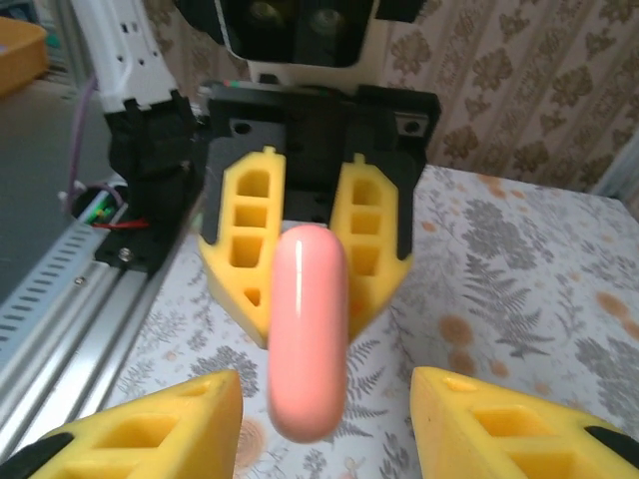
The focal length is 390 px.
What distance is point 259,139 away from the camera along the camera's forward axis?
13.7 centimetres

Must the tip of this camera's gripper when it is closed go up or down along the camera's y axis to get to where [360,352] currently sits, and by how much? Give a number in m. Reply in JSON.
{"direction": "down", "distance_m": 0.078}

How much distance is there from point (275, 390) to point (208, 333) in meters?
0.302

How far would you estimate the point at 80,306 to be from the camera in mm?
376

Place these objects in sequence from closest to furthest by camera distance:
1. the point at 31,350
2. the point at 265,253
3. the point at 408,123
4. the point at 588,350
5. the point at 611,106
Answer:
the point at 265,253 < the point at 408,123 < the point at 31,350 < the point at 588,350 < the point at 611,106

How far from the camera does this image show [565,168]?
761 millimetres

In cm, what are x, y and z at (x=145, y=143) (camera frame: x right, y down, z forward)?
(-18.0, -9.7, 39.3)

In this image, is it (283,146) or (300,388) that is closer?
(300,388)

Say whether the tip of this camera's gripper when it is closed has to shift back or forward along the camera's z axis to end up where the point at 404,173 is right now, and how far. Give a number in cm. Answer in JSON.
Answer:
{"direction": "forward", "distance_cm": 4.6}

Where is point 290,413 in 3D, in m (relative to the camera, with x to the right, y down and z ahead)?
(-0.008, 0.042, 0.094)

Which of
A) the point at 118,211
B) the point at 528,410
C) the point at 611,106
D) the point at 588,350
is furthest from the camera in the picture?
the point at 611,106

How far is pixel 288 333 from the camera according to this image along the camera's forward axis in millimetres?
97

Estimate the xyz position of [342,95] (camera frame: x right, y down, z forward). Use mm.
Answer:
(8, -58, 156)

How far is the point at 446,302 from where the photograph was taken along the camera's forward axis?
0.457 meters

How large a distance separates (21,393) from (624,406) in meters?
0.556

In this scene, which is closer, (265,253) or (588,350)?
(265,253)

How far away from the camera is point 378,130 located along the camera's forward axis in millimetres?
146

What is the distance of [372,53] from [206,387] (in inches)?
4.90

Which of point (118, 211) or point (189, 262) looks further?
point (118, 211)

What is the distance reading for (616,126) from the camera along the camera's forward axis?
0.699m

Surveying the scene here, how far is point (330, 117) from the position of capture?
14.9 centimetres

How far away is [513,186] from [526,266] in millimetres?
215

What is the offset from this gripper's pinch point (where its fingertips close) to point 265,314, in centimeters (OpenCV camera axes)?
(-1.9, -1.3, 2.5)

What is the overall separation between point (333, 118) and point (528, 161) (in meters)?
0.735

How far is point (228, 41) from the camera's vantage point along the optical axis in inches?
4.58

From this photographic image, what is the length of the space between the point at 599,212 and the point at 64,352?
0.797 m

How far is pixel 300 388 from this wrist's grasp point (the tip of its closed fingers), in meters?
0.007
